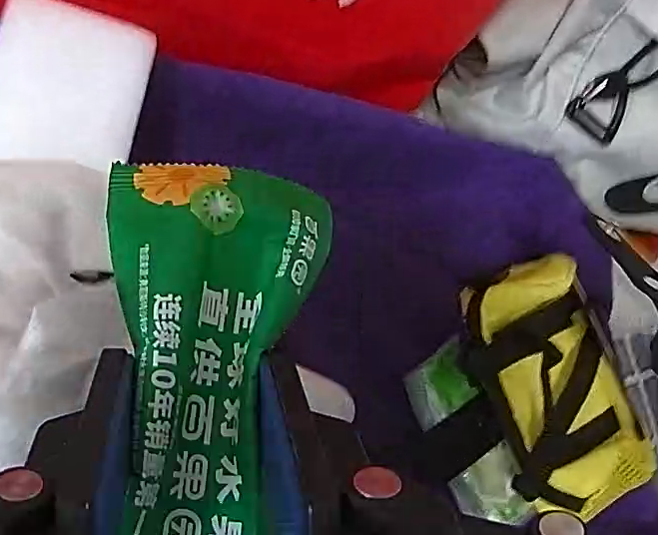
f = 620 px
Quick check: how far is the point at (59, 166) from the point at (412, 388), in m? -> 0.152 meters
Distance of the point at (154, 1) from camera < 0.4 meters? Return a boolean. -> true
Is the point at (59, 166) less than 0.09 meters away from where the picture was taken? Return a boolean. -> false
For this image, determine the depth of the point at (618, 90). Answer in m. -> 0.284 meters
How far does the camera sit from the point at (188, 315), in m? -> 0.121 meters
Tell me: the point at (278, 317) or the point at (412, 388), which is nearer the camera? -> the point at (278, 317)
